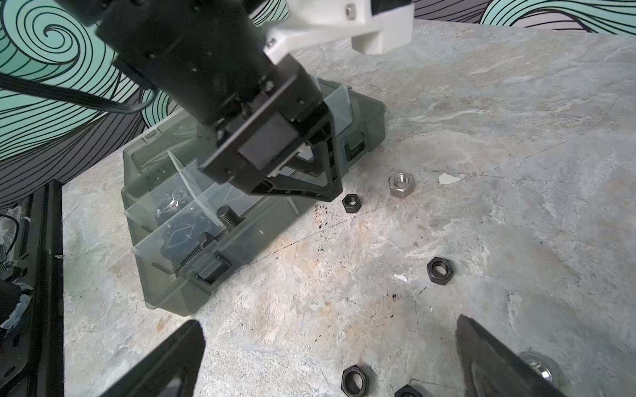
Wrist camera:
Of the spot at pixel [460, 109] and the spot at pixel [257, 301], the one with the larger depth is the spot at pixel [460, 109].
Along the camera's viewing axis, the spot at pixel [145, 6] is 9.4 cm out.
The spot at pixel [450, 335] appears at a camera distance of 18.6 cm.
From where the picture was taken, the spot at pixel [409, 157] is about 29.3 cm away.
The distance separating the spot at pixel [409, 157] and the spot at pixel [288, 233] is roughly 16.1 cm.
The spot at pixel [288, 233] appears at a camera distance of 28.2 cm.
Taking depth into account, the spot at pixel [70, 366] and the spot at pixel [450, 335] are 35.7 cm apart.
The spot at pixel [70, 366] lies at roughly 27.0 cm from the camera.
